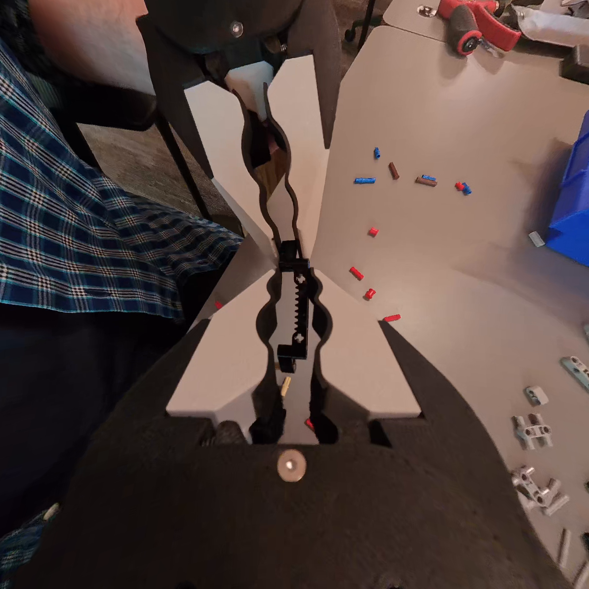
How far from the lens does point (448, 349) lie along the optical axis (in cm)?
22.8

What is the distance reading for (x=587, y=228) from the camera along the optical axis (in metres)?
0.229

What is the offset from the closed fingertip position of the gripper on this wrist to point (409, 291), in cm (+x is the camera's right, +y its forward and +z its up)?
(11.4, 9.4, -1.2)

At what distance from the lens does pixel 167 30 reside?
111mm

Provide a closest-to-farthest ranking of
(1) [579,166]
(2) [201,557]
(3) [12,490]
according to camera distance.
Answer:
(2) [201,557]
(3) [12,490]
(1) [579,166]

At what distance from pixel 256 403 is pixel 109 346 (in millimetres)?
191

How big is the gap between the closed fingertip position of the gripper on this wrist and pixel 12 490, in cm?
22.3

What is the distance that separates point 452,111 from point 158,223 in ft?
1.400

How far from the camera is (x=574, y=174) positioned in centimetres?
25.0

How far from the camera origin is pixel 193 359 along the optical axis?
0.253 ft

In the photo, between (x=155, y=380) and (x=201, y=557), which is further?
(x=155, y=380)

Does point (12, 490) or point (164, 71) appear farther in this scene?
point (12, 490)

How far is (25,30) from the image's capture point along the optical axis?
0.207 metres

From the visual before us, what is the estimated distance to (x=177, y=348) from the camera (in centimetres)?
8.1

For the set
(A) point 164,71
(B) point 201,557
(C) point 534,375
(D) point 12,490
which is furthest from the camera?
(C) point 534,375

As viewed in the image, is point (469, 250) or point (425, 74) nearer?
point (469, 250)

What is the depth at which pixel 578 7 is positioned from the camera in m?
0.435

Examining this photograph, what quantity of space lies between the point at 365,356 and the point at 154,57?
16.4 cm

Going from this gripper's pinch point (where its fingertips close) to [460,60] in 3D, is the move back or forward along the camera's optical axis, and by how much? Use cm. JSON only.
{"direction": "forward", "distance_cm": 22.8}

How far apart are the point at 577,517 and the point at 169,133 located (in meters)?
0.895

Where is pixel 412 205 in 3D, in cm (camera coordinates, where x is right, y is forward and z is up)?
(13.5, 28.3, 10.2)

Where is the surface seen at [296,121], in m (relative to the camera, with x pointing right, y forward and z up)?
(0.001, 0.125, 0.087)

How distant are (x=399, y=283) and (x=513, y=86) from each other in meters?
0.382

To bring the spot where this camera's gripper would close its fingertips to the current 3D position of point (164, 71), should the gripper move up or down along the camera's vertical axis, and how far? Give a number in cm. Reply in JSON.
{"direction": "up", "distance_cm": 9.2}

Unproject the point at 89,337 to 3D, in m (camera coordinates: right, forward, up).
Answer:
(-0.154, 0.185, -0.032)

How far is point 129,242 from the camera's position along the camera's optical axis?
0.806 feet

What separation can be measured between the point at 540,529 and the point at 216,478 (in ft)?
0.917
